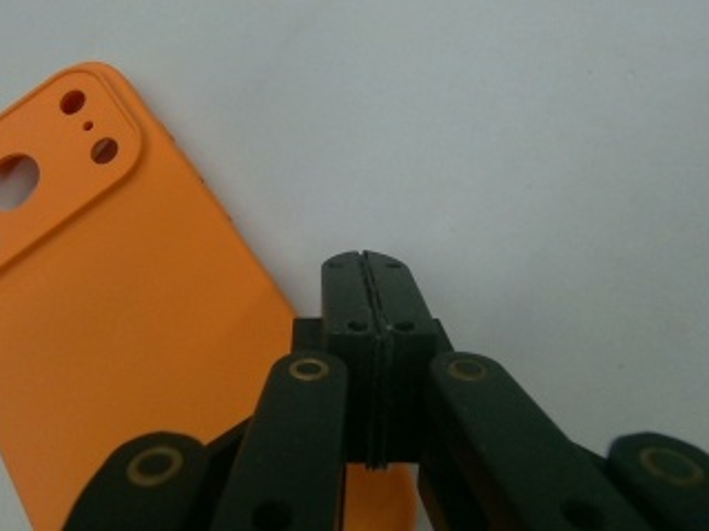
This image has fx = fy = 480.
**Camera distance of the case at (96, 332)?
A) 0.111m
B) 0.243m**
A

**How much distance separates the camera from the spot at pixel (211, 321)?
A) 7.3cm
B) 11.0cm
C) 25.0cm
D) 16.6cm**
B

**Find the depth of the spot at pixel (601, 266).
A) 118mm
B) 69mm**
A

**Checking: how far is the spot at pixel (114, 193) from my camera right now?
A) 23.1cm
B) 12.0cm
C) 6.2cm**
B

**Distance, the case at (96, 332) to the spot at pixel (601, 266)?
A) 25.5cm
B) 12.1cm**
B

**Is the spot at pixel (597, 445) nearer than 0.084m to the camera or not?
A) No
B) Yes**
A

